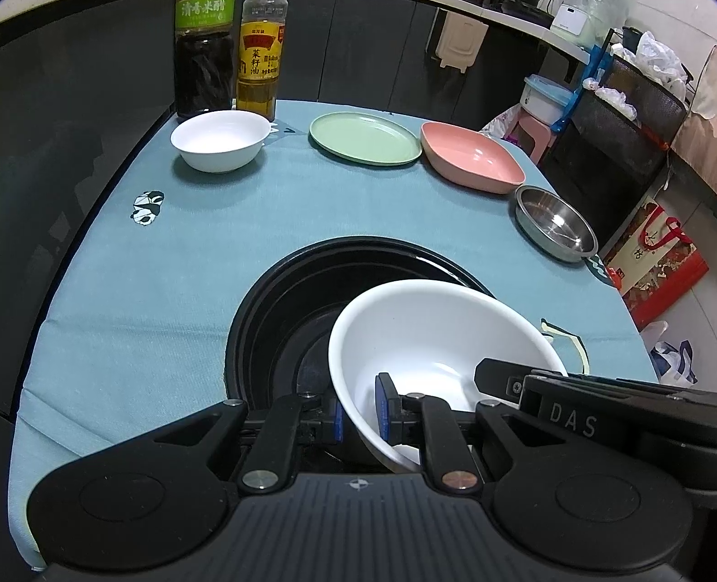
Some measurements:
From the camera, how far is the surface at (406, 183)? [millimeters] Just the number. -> 350
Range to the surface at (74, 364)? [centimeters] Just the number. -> 16
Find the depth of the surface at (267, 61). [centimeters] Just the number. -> 32
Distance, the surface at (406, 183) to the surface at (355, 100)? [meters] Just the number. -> 1.28
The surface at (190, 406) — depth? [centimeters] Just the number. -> 17
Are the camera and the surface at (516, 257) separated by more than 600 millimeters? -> No.
